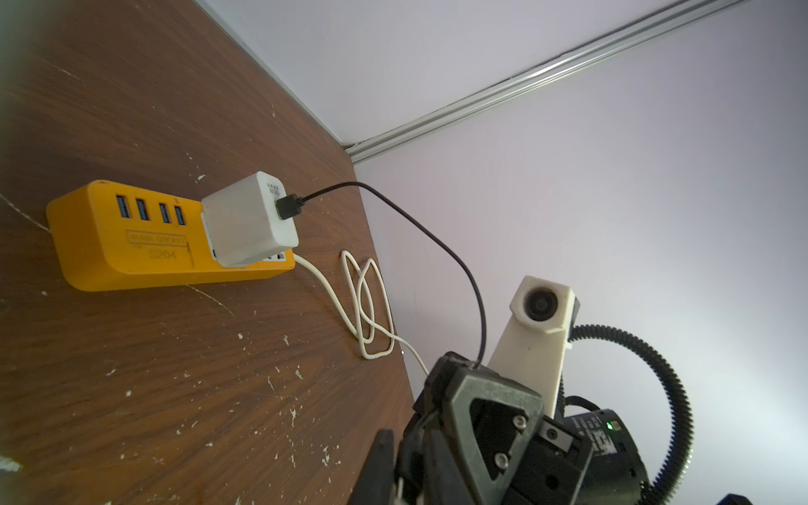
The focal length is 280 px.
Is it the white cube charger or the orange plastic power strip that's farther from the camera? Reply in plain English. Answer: Looking at the white cube charger and the orange plastic power strip, the one further back is the white cube charger.
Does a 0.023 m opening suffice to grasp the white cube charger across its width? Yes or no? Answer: no
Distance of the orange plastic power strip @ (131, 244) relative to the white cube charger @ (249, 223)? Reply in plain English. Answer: Measured point to point, the white cube charger and the orange plastic power strip are 0.061 m apart.
